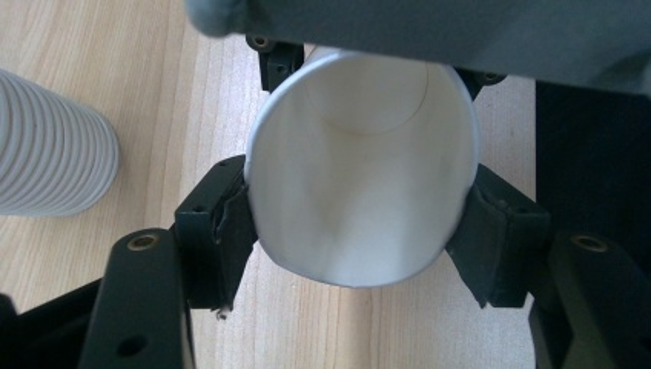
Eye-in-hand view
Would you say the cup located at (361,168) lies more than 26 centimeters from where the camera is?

No

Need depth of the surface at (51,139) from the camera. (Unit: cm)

Approximately 16.3 centimeters

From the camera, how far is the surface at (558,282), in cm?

Approximately 6.5 centimeters

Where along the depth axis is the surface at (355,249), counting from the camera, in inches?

Approximately 4.1 inches

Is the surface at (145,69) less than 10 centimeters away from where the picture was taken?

No

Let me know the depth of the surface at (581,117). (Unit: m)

Approximately 0.232 meters

